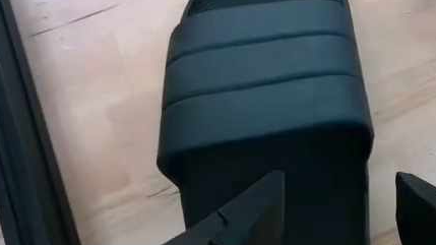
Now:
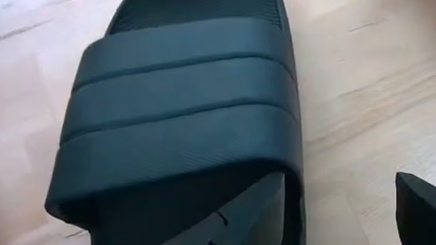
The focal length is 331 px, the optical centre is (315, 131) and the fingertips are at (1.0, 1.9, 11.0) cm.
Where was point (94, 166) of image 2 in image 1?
[200, 125]
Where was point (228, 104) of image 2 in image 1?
[310, 74]
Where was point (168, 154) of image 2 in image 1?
[267, 115]
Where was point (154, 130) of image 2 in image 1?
[254, 95]
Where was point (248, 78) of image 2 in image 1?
[326, 52]
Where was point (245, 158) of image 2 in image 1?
[330, 120]
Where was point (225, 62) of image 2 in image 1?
[304, 38]
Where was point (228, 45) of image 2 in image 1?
[303, 23]
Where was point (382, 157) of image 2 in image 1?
[429, 131]
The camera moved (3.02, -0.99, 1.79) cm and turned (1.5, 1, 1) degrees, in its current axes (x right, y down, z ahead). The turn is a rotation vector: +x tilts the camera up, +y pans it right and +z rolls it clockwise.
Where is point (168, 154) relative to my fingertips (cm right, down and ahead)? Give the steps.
In image 1: (267, 115)
Lens distortion: small
Without the rotation = (267, 115) rotated by (-1.5, -1, -1) degrees = (261, 125)
Parallax in x = 261 − 168 = 93 px
Pixels from centre = 261 − 315 = -54 px
Depth = (focal length × move right − pixels from centre × move ahead) ÷ parallax = (331 × 3.02 − (-54) × 1.79) ÷ 93 = (999.62 − (-96.66)) ÷ 93 = 1096.28 ÷ 93 = 11.8 cm
Right of the camera = (x − centre x) × depth ÷ focal length = (168 − 315) × 11.8 ÷ 331 = -5.2 cm
Down from the camera = (y − centre y) × depth ÷ focal length = (154 − 131) × 11.8 ÷ 331 = 0.8 cm
Offset = (right, down, depth) − fingertips = (-5.2, 0.8, 11.8) − (1.0, 1.9, 11.0) = (-6.2, -1.1, 0.8) cm
Would closing now pinch that exact spot? no
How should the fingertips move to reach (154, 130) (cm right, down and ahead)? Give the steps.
In image 1: (254, 95)
Lens distortion: small
Without the rotation = (254, 95) rotated by (-1.5, -1, -1) degrees = (248, 105)
Parallax in x = 248 − 154 = 94 px
Pixels from centre = 248 − 315 = -67 px
Depth = (focal length × move right − pixels from centre × move ahead) ÷ parallax = (331 × 3.02 − (-67) × 1.79) ÷ 94 = (999.62 − (-119.93)) ÷ 94 = 1119.55 ÷ 94 = 11.9 cm
Right of the camera = (x − centre x) × depth ÷ focal length = (154 − 315) × 11.9 ÷ 331 = -5.8 cm
Down from the camera = (y − centre y) × depth ÷ focal length = (130 − 131) × 11.9 ÷ 331 = 0.0 cm
Offset = (right, down, depth) − fingertips = (-5.8, 0.0, 11.9) − (1.0, 1.9, 11.0) = (-6.8, -1.9, 0.9) cm
Would closing now pinch that exact spot? no
